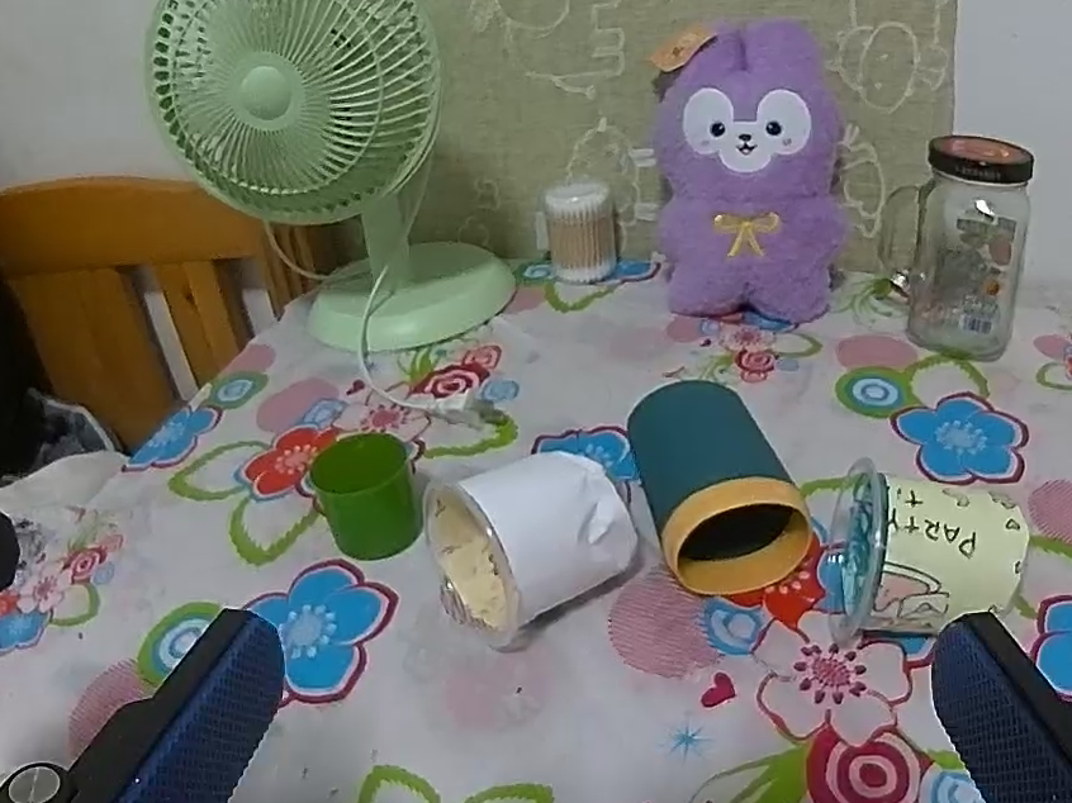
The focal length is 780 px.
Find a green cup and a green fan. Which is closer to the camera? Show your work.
Green cup: pixel (363, 532), depth ≈ 36.5 cm
Green fan: pixel (293, 46), depth ≈ 40.3 cm
Compare the depths: 36.5 < 40.3
Closer to the camera: green cup
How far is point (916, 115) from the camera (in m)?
0.546
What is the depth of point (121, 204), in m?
0.705
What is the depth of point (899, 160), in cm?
56.8
